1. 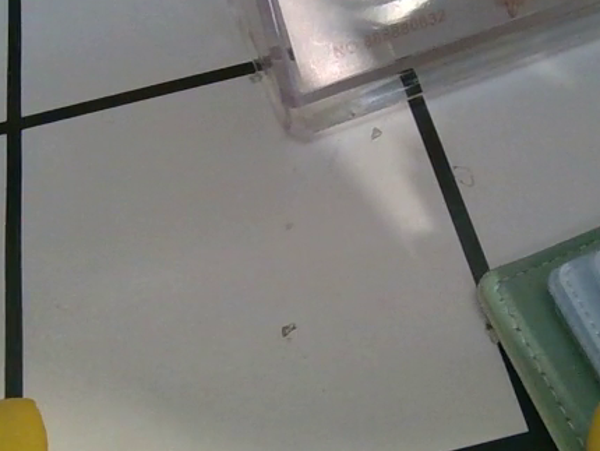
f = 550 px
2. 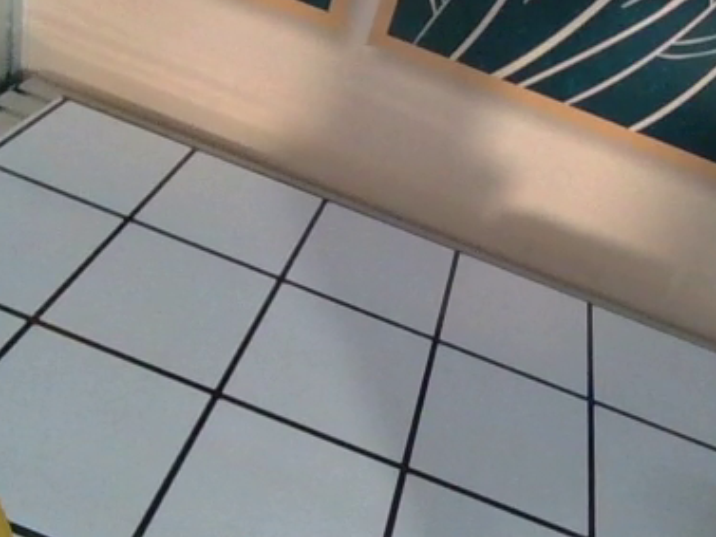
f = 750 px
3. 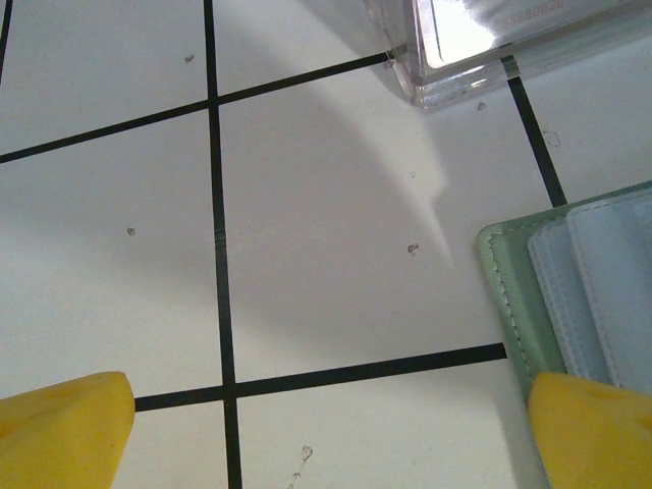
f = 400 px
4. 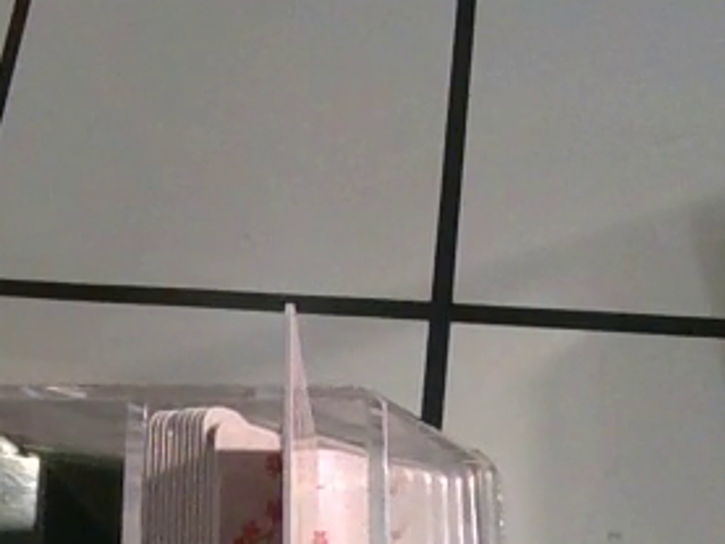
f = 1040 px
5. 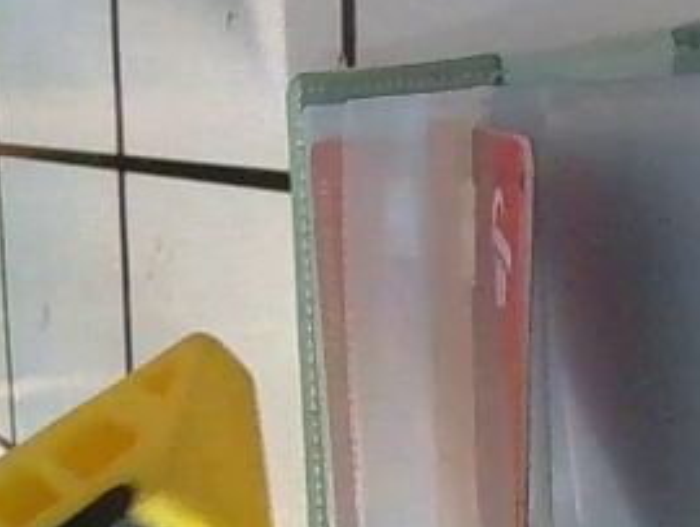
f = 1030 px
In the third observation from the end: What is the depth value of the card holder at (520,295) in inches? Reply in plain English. From where the picture was taken, the card holder at (520,295) is about 4.1 in away.
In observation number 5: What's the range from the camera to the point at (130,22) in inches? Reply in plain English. The camera sees the point at (130,22) at a depth of 9.8 in.
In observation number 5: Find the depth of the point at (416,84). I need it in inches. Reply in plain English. The point at (416,84) has a depth from the camera of 6.3 in.
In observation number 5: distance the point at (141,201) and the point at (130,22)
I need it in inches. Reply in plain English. The point at (141,201) and the point at (130,22) are 1.6 in apart.
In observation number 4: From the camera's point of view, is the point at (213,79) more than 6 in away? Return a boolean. true
